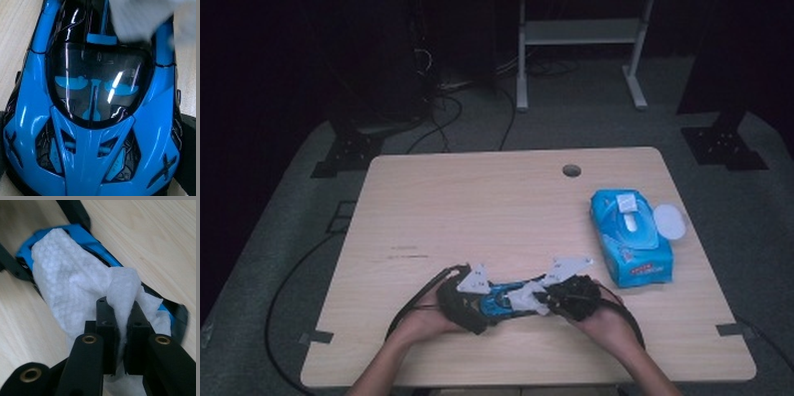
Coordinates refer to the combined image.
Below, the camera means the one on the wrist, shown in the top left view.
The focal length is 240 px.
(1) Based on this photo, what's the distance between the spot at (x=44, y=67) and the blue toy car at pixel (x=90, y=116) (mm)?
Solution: ~24 mm.
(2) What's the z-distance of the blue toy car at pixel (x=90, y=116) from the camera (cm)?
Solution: ~8.0 cm.
